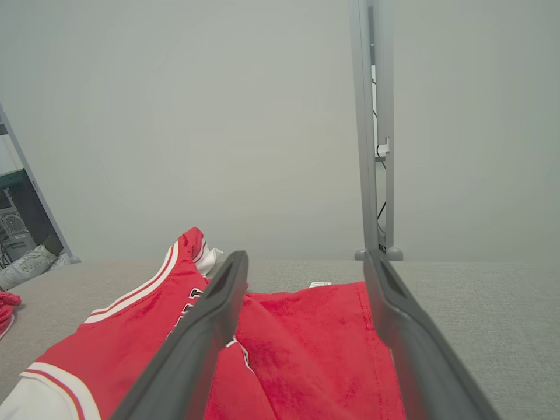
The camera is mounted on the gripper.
Seen from the camera, the spot at pixel x=557, y=76 lies at a depth of 46.8 cm.
The distance separating the spot at pixel x=557, y=76 and the spot at pixel x=328, y=95 is roughly 41.2 cm.
From the lens, the spot at pixel x=279, y=233 is about 74.6 cm away.
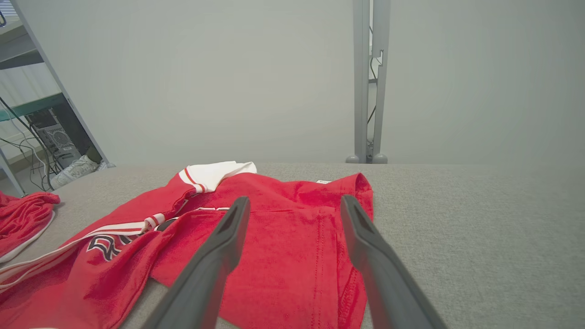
Seen from the camera, the spot at pixel x=449, y=249 lies at a depth of 19.5 cm.
The distance separating the spot at pixel x=99, y=29 and the spot at pixel x=93, y=64 is roughly 11.7 cm.
From the lens, the spot at pixel x=93, y=64 is about 67.3 cm away.
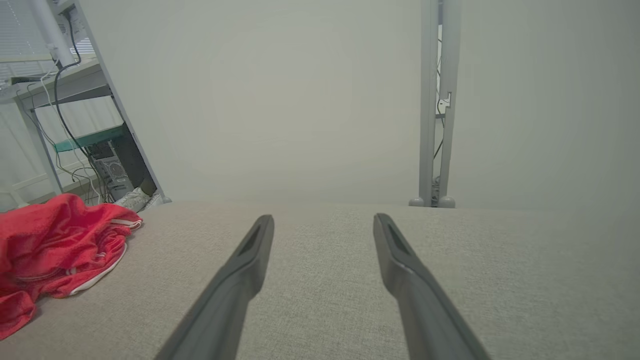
Seen from the camera, the spot at pixel x=450, y=23 lies at a depth of 49.0 cm.
The distance separating the spot at pixel x=264, y=48 and the spot at pixel x=450, y=23 is roughly 43.0 cm.
From the lens, the spot at pixel x=221, y=330 is about 6.0 cm away.
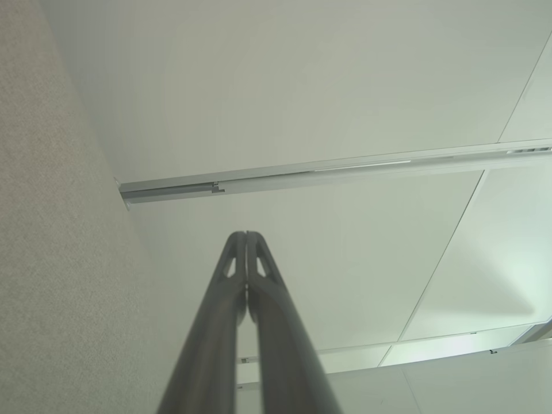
Seen from the camera, the spot at pixel x=165, y=150 lies at a depth of 65.6 cm.
The distance separating the spot at pixel x=318, y=168 and the spot at pixel x=275, y=107 is roughly 20.7 cm.
From the lens, the spot at pixel x=175, y=292 is about 96.0 cm away.
